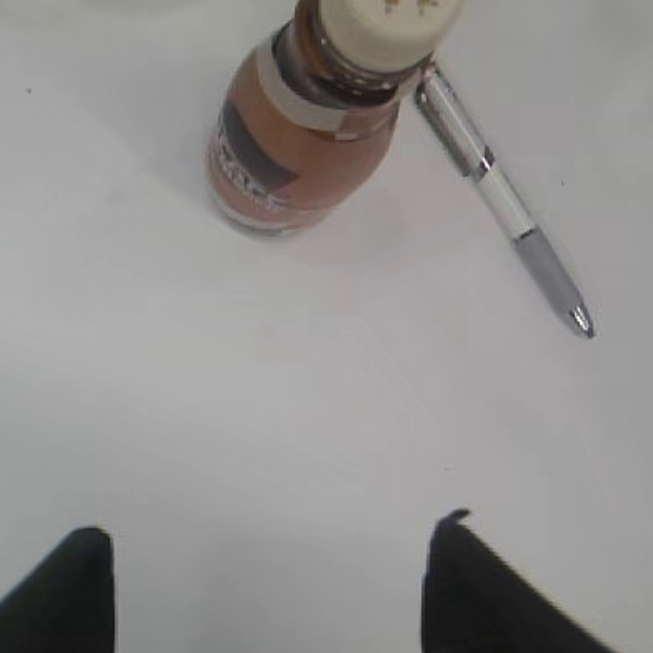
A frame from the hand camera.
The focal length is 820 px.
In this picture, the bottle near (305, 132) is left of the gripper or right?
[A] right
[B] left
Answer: A
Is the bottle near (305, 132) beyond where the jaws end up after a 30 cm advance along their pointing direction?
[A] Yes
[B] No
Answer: B
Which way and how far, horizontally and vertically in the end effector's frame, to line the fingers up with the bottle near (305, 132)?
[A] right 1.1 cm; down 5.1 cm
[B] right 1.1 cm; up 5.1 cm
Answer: B
